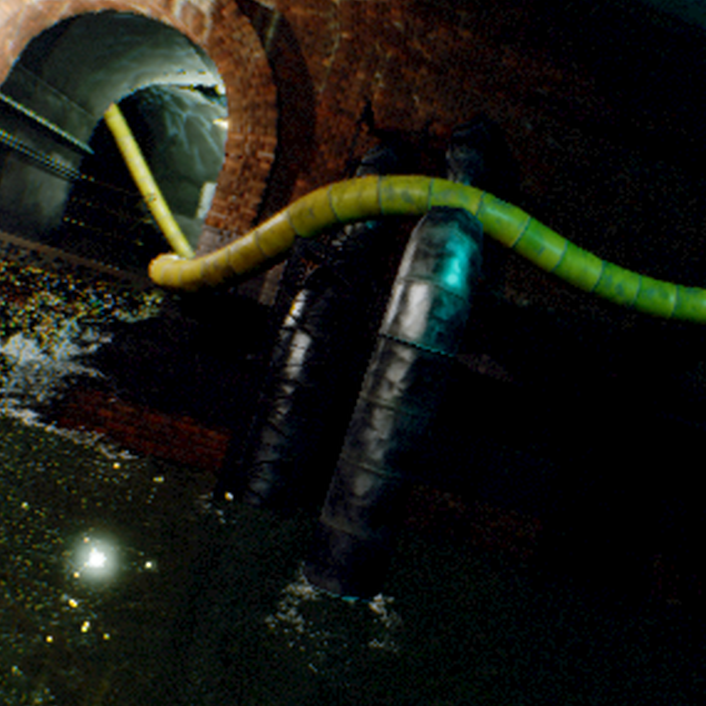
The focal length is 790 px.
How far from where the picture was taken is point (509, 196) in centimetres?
1118

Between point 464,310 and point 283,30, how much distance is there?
670 cm

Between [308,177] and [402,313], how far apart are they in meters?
5.72

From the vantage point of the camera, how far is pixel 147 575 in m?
9.30

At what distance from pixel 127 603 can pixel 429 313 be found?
5.38m

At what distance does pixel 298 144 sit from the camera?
448 inches

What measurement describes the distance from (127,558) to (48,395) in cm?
194

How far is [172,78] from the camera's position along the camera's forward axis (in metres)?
17.1

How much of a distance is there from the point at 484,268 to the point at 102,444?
5.35 meters

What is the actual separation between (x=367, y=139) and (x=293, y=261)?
3968 mm

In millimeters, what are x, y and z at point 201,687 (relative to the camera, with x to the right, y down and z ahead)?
(-1407, 3344, 8232)

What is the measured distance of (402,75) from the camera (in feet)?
36.9

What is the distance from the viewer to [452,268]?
20.2ft

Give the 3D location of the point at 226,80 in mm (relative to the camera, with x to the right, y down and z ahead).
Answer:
(-1519, -3607, 11451)

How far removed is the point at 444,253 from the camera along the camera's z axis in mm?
6184

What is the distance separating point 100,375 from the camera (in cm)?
921

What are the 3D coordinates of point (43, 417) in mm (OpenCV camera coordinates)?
(-3133, 722, 9353)

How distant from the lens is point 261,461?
26.5 feet
